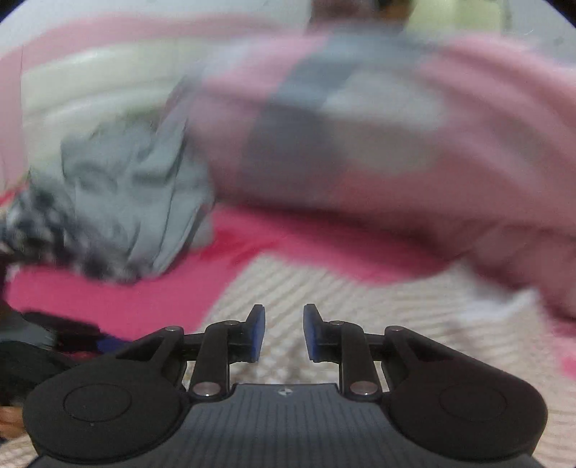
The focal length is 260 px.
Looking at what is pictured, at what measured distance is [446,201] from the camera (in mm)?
256

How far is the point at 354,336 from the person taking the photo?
86 millimetres

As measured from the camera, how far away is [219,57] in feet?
0.907

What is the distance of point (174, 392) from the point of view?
0.052 m

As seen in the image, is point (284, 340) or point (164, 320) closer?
point (284, 340)

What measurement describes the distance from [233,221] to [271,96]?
17.7cm

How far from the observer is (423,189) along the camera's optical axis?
0.829ft

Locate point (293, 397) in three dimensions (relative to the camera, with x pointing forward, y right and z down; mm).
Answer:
(55, 2, 35)

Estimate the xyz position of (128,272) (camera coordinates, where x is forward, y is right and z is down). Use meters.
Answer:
(0.273, -0.183, 0.030)

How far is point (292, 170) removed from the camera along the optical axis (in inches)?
12.11

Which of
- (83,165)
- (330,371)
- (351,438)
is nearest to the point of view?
(351,438)

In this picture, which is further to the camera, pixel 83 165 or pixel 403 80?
pixel 83 165

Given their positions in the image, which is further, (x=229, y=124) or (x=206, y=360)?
(x=229, y=124)

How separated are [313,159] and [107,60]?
839 mm

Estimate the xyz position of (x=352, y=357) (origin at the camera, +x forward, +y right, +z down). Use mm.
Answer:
(72, 19, 32)

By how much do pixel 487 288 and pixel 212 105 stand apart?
39.0 centimetres

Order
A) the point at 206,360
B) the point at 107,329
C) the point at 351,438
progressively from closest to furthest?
the point at 351,438, the point at 206,360, the point at 107,329

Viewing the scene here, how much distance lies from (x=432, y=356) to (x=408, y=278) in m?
0.226

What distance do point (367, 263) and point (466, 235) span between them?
138 mm

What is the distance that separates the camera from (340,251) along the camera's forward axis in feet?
1.030

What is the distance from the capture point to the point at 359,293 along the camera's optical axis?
0.232 meters

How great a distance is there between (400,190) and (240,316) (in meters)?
0.207

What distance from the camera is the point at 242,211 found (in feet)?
1.243
